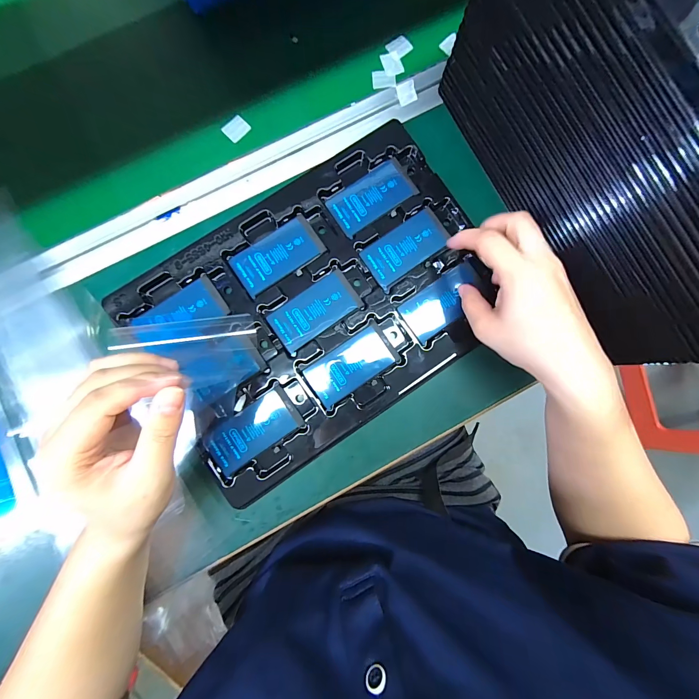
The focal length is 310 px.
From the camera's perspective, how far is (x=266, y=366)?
292 millimetres

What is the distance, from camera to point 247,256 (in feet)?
0.976

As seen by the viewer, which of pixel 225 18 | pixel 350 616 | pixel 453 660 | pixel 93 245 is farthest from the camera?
pixel 225 18

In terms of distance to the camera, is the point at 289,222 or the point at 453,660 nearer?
the point at 453,660

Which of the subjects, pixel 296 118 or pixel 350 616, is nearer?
pixel 350 616

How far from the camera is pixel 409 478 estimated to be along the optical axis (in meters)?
0.399

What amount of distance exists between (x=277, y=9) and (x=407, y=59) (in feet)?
0.571

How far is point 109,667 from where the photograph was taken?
239 millimetres

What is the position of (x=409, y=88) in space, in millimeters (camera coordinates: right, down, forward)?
(63, -272, 324)

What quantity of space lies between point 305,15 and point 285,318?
389 mm

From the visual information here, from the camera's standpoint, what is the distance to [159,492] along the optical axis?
0.612 feet

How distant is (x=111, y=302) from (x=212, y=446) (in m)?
0.160

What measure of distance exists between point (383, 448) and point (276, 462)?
0.103 m

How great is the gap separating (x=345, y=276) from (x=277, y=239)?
2.96 inches

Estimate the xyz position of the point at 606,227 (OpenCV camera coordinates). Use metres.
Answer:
(0.220, -0.104, 0.266)

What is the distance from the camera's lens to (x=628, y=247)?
0.844ft

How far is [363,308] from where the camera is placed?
0.301 m

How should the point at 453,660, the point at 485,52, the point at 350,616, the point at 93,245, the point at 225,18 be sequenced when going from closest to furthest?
the point at 453,660
the point at 350,616
the point at 485,52
the point at 93,245
the point at 225,18

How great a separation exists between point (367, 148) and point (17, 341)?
378 millimetres

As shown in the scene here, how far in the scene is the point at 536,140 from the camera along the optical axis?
282 millimetres

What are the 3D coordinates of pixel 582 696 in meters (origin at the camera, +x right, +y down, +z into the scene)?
(0.106, 0.159, 0.143)

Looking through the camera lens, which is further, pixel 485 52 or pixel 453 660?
pixel 485 52

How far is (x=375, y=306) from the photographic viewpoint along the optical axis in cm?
29.5
